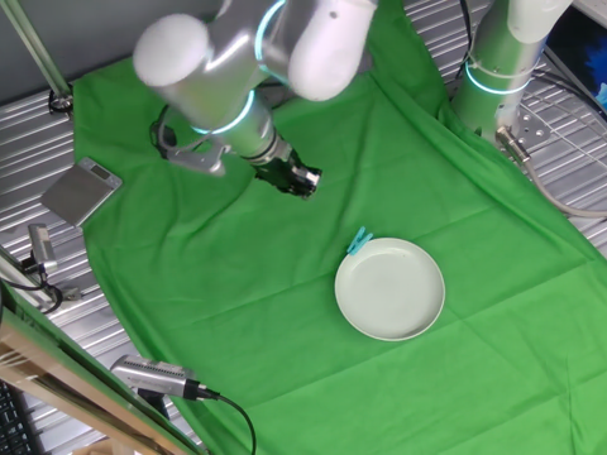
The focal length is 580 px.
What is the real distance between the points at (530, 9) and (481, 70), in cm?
17.2
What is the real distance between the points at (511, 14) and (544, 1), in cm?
5.1
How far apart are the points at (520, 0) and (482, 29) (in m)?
0.129
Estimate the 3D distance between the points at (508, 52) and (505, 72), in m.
0.048
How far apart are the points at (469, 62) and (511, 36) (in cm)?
12.7
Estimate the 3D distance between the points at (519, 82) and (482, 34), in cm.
12.1
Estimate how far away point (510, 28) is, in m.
0.948
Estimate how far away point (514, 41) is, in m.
0.970
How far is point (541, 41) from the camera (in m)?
0.991
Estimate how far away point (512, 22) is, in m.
0.931
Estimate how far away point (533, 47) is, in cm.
99.1
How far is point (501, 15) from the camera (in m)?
0.945
